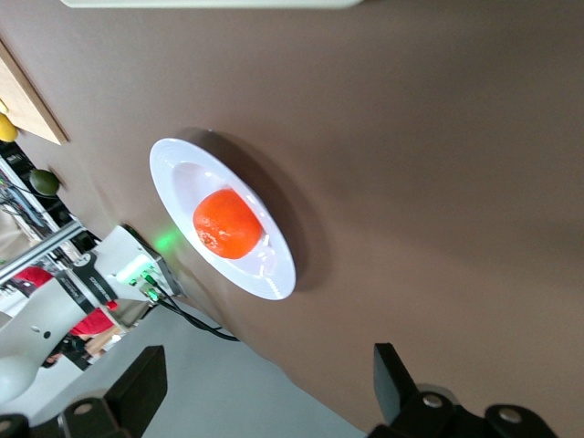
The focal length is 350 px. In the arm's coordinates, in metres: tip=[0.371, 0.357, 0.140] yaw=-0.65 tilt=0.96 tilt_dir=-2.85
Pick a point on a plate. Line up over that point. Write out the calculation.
Plate: at (187, 173)
Spot straight below the gripper: (410, 188)
Offset right in the image ~ -0.236 m
Offset up in the image ~ -0.098 m, ignoring height (the point only appears above the landing spot because of the viewpoint)
Image right, in the arm's axes = (cos(yaw), sin(yaw)) = (cos(-0.65), sin(-0.65)) = (0.796, -0.605)
Image up, in the arm's axes = (-sin(yaw), cos(yaw)) = (0.605, 0.796)
Move = offset right * image right + offset up * image up = -0.236 * (0.796, -0.605) + (-0.098) * (0.605, 0.796) = (-0.247, 0.065) m
Goal = tip + move = (0.371, 0.357) + (-0.247, 0.065) = (0.124, 0.422) m
Distance to move = sqrt((-0.247)**2 + 0.065**2) = 0.255 m
Lined up before the move (within 0.02 m)? 0.255 >= 0.02, so no
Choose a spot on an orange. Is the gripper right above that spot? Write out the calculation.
Orange: at (228, 227)
Spot straight below the gripper: (410, 188)
Offset right in the image ~ -0.144 m
Offset up in the image ~ -0.101 m
Image right, in the arm's axes = (cos(yaw), sin(yaw)) = (cos(-0.65), sin(-0.65)) = (0.796, -0.605)
Image up, in the arm's axes = (-sin(yaw), cos(yaw)) = (0.605, 0.796)
Move = offset right * image right + offset up * image up = -0.144 * (0.796, -0.605) + (-0.101) * (0.605, 0.796) = (-0.176, 0.007) m
Goal = tip + move = (0.371, 0.357) + (-0.176, 0.007) = (0.195, 0.364) m
Distance to move = sqrt((-0.176)**2 + 0.007**2) = 0.176 m
Lined up (within 0.02 m)? 0.176 >= 0.02, so no
